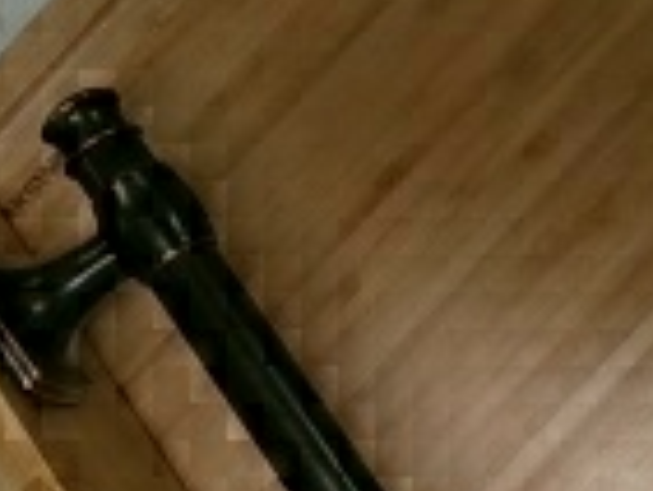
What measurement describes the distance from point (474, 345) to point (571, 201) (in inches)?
2.21

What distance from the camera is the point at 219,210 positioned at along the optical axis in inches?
18.85

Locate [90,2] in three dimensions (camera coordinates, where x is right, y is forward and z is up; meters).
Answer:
(-0.080, 0.495, 0.083)

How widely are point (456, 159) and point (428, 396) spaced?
0.254 feet

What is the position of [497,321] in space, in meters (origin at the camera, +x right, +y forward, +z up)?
(0.055, 0.458, -0.025)

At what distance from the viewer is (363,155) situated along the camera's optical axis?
0.471 m

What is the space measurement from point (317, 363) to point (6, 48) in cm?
15.2

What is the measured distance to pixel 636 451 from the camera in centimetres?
44.8

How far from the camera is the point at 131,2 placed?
491 mm

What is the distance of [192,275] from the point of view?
401 mm

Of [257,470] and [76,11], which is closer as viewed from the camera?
[257,470]

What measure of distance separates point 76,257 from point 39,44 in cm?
12.0

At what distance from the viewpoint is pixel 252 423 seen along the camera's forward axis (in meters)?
0.394

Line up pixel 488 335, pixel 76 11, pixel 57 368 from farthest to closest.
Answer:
pixel 76 11, pixel 488 335, pixel 57 368

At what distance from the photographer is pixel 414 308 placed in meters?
0.463

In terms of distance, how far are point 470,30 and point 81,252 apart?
0.150m

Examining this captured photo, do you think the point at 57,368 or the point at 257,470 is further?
the point at 257,470

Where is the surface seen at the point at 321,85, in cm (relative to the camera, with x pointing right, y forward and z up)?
(-0.2, 47.5, 5.3)

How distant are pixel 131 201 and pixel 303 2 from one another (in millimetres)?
113

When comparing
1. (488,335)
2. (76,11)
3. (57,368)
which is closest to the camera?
(57,368)

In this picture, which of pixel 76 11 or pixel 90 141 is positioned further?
pixel 76 11

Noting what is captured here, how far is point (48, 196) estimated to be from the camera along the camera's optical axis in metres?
0.481

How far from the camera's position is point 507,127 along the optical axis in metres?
0.462
